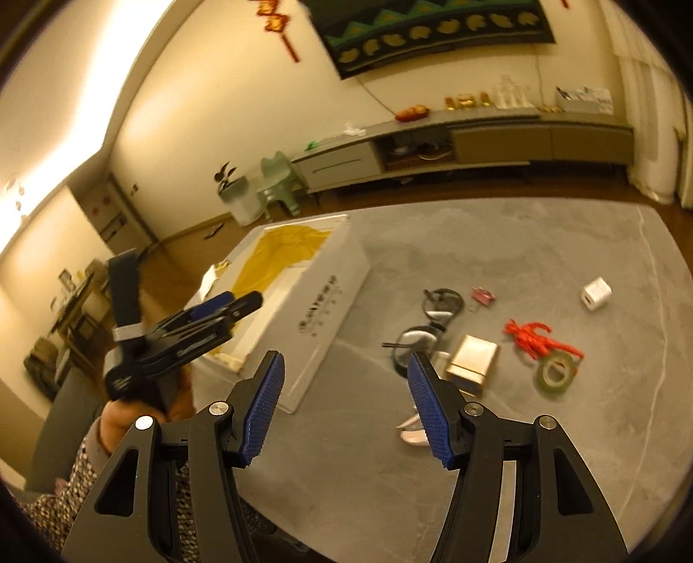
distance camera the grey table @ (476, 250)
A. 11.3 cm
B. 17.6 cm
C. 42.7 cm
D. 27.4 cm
C
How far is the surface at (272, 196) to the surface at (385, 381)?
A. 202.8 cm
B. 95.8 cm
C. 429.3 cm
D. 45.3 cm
A
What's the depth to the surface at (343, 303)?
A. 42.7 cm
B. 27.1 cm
A
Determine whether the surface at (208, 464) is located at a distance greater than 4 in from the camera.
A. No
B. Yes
A
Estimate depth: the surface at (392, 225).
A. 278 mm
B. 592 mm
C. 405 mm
B
